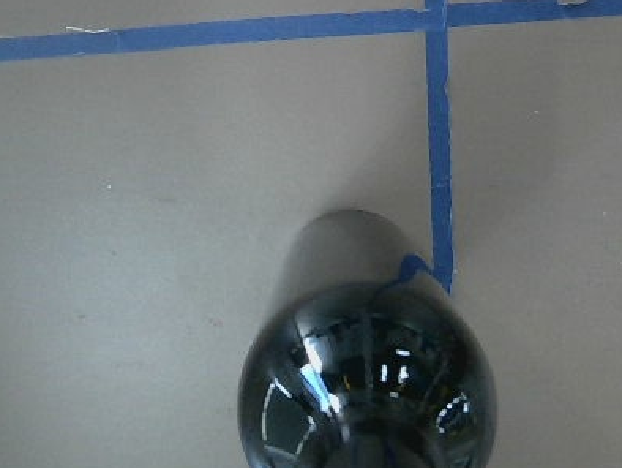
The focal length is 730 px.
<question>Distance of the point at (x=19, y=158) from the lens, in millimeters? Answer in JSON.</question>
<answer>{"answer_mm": 343}</answer>
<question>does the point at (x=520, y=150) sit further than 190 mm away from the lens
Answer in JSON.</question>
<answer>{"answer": true}</answer>
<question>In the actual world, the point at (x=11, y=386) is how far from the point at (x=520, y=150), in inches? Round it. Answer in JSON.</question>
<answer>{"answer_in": 11}</answer>
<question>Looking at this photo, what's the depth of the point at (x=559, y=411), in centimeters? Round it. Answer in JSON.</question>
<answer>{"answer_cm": 36}</answer>
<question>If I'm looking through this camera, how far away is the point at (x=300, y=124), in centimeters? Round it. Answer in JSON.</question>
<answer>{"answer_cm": 34}</answer>
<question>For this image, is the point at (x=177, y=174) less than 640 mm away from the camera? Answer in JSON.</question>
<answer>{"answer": true}</answer>
